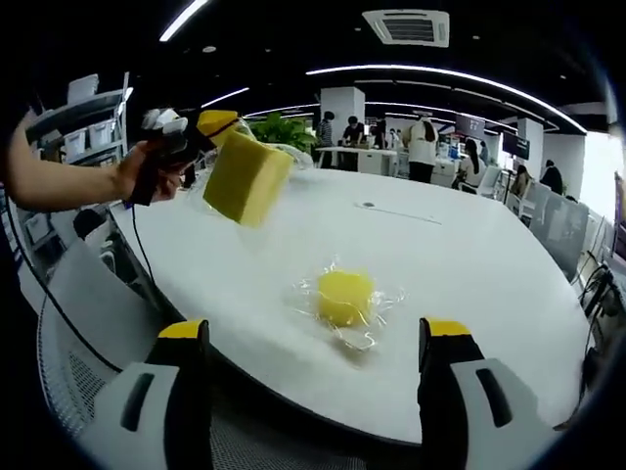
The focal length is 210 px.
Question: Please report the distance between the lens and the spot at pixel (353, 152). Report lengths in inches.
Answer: 136.8 inches

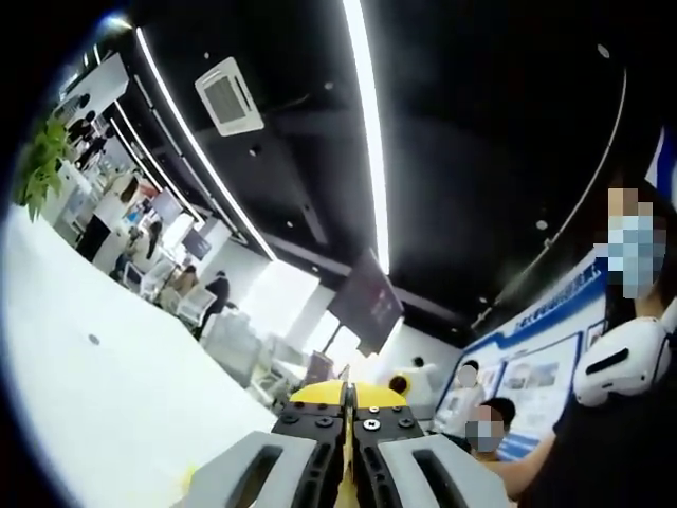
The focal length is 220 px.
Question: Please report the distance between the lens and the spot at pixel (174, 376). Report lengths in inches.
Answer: 19.3 inches

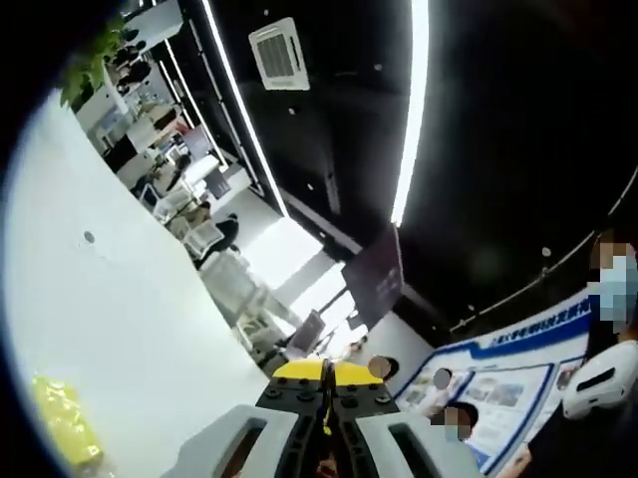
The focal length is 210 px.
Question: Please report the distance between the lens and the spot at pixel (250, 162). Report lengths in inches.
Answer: 201.0 inches

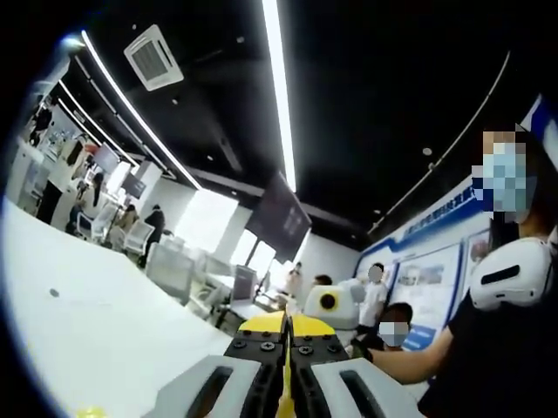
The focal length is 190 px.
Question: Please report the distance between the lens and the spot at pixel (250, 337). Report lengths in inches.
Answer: 2.9 inches

